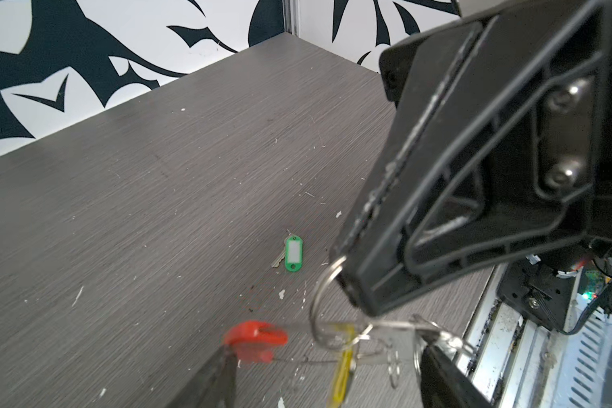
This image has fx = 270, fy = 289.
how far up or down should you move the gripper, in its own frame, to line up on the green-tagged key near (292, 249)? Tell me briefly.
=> Move the gripper 0.122 m down.
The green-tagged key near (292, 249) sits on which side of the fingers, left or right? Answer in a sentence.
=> Relative to my fingers, the green-tagged key near (292, 249) is on my left.
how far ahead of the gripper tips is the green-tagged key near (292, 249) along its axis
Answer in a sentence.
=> The gripper's remaining advance to be level with the green-tagged key near (292, 249) is 0.241 m.
